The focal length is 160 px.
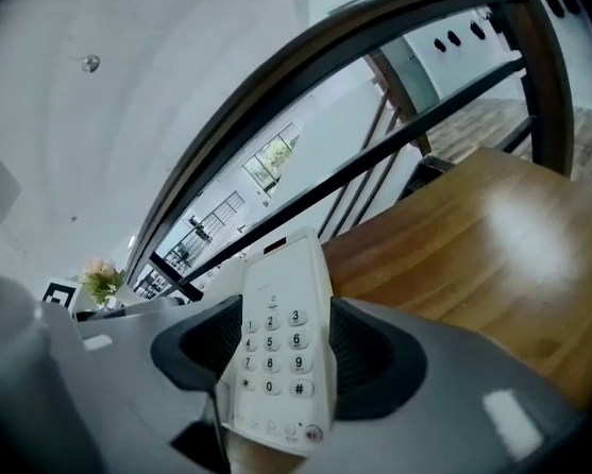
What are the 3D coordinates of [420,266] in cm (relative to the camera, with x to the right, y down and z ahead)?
(16.0, 4.1, 18.2)

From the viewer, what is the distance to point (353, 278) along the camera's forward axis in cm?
24.9

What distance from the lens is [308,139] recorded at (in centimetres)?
175.9

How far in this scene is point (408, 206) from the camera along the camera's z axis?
10.49 inches

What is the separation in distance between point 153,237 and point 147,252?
0.595 ft

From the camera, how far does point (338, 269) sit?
289 mm

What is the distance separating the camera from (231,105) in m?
0.261

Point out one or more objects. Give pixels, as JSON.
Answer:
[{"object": "wooden table", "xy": [518, 203]}]

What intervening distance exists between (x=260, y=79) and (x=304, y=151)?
1.748 metres

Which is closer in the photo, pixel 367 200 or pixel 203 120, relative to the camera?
pixel 203 120

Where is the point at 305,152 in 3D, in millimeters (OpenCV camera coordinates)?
(126, -1026, 1799)

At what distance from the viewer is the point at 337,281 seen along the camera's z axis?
27.0cm

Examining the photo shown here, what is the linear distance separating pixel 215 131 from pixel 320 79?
0.256m

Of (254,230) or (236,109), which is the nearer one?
(236,109)

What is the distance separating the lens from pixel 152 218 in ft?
1.506

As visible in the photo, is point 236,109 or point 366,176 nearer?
point 236,109

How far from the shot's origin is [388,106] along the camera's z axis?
1.293 meters

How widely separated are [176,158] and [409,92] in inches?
76.98
